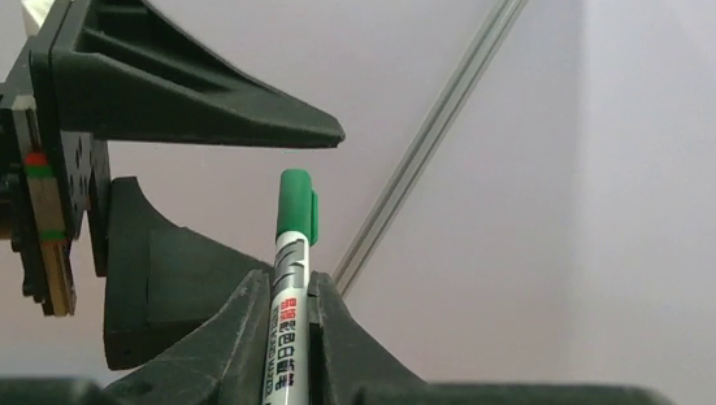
Prompt: Quick one: depth of pixel (40,368)? Reply in plain English.
Response: Around 25.9 inches.

Prompt: I'm wondering how far pixel (40,368) is from pixel (221,62). Reply in plain English.
Response: I get 25.4 inches.

Prompt: Verify: pixel (532,78) has smaller depth from the camera than pixel (218,244). Return a boolean.
Response: False

Prompt: What's the z-distance of pixel (12,133) from the camera? Reply in plain English.
Response: Maybe 5.7 inches.

Prompt: what's the gap in depth from pixel (221,62) to pixel (478,335)
Reply in plain English.
Response: 25.1 inches more distance.

